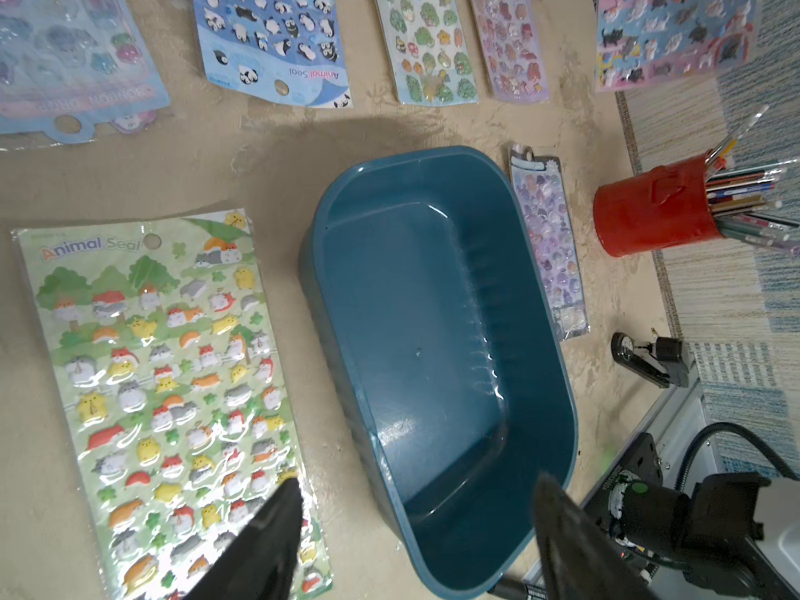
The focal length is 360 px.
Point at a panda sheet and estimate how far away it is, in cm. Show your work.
Position in the image: (264, 23)
Edge pixels: (200, 42), (341, 42)
Size in the image = 341 - 200 = 141 px
Actual size ≈ 9.3 cm
Distance = focal length * actual size / size in the image = 360 * 9.3 / 141 = 23.7 cm
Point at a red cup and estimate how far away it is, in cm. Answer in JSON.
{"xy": [652, 212], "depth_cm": 40.0}
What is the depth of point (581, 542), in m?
0.069
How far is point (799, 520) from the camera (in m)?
0.270
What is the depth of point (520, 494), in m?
0.265
